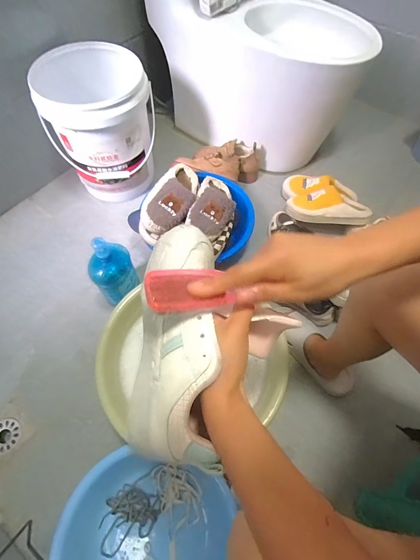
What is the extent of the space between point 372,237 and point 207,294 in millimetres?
166

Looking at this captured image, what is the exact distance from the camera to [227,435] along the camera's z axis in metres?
0.25

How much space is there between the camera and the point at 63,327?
0.80 metres

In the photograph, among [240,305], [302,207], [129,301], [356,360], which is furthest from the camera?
[302,207]

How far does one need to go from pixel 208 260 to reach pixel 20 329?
2.300ft

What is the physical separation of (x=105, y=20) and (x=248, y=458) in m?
1.52

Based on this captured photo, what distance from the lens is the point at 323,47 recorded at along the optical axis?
930mm

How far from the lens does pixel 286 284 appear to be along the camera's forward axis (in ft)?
0.87

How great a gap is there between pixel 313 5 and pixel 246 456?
118.8 cm

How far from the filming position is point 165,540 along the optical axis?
590 millimetres

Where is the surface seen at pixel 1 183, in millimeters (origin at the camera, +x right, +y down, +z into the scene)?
(-667, -307, 926)

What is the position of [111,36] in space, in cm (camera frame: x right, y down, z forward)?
(-40.6, -100.4, 119.1)

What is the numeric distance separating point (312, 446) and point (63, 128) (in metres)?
1.01

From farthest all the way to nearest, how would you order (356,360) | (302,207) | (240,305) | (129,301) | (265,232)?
1. (265,232)
2. (302,207)
3. (129,301)
4. (356,360)
5. (240,305)

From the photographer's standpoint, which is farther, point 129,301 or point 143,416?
point 129,301

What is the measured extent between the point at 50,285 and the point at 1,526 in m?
0.55

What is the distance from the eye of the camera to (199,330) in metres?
0.27

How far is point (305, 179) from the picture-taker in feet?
3.19

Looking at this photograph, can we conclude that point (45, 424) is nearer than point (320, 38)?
Yes

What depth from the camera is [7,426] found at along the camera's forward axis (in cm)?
69.0

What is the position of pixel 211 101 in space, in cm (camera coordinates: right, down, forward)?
(0.4, -61.0, 99.0)

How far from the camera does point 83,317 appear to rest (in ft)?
2.67

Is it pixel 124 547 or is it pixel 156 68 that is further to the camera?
pixel 156 68
